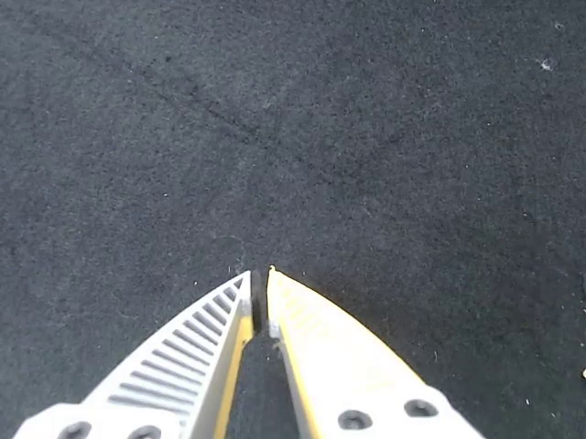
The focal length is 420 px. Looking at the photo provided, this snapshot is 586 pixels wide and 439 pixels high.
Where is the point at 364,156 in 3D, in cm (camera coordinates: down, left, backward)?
(-2.7, -3.8, -19.3)

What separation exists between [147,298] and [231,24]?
134 mm

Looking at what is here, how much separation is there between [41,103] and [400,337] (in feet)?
0.60

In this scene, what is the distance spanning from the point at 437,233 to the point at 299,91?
0.09 meters

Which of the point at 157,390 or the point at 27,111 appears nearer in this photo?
the point at 157,390

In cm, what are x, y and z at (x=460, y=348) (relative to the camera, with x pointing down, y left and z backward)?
(5.6, -7.4, -17.5)

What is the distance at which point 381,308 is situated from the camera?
176 millimetres

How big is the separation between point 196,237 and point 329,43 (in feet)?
0.38

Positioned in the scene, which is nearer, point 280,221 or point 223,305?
point 223,305

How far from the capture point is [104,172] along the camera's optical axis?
17.7cm

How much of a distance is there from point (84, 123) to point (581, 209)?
23.2cm

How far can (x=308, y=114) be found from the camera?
0.640 ft

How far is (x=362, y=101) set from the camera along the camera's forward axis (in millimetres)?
200

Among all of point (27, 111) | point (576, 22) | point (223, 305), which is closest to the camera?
point (223, 305)

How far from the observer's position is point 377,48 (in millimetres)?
209

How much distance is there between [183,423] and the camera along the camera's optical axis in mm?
74

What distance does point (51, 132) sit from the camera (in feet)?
0.59

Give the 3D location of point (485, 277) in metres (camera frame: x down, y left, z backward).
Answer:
(0.028, -0.090, -0.185)

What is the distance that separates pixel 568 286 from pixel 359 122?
0.12 meters

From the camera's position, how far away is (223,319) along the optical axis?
10.9 centimetres

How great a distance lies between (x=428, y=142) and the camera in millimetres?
199

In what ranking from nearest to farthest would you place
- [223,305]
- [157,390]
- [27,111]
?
[157,390] → [223,305] → [27,111]

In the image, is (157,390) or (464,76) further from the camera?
(464,76)
